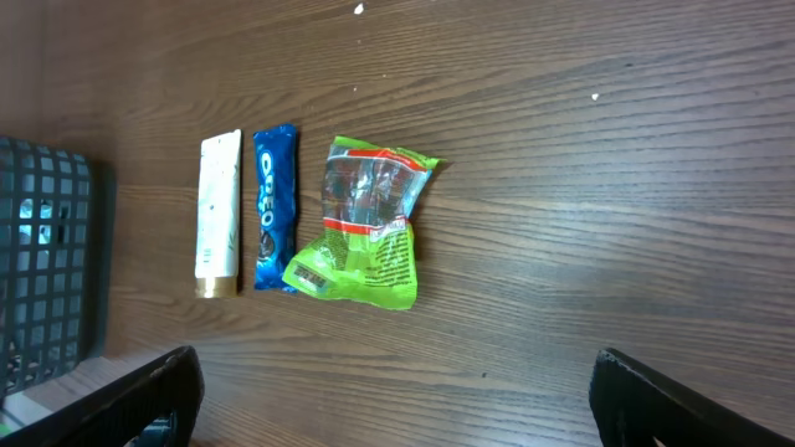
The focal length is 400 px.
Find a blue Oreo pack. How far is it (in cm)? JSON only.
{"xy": [275, 140], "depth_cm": 46.5}
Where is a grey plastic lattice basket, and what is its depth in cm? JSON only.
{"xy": [56, 186], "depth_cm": 57.5}
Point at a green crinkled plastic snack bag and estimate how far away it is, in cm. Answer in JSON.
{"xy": [354, 266], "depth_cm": 38.7}
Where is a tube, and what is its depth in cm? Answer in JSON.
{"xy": [219, 168], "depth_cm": 52.0}
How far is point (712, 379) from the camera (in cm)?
29.2
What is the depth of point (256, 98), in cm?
51.7
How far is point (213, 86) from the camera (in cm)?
55.8
